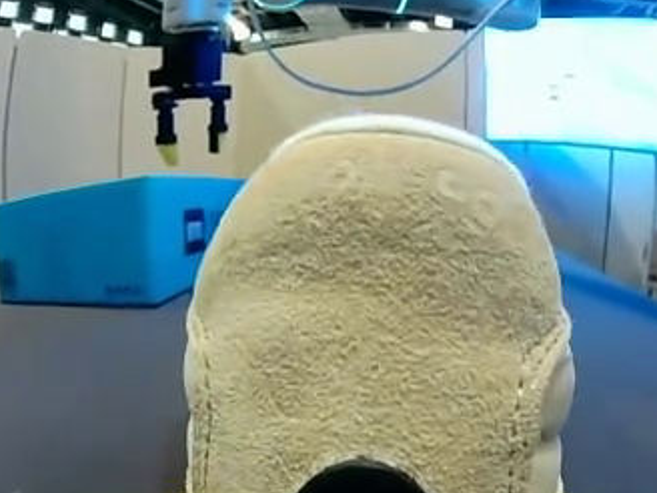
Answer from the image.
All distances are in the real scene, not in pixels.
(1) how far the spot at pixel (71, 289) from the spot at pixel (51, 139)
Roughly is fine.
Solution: Around 205 cm.
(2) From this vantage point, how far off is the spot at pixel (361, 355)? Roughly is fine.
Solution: Around 7 cm.
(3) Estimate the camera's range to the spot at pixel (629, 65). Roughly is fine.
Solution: Around 140 cm.
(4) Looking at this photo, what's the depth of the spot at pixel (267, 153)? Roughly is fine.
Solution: Around 272 cm.
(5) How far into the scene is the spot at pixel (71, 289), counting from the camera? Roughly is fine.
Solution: Around 45 cm.
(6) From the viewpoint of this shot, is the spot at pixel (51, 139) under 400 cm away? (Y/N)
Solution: Y.
